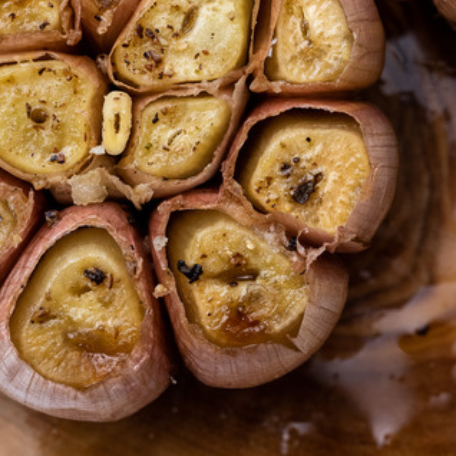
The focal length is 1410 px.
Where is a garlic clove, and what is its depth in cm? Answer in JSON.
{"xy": [76, 321], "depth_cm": 13.0}
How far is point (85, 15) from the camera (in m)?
0.132
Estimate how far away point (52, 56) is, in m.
0.131
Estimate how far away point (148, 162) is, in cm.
13.1
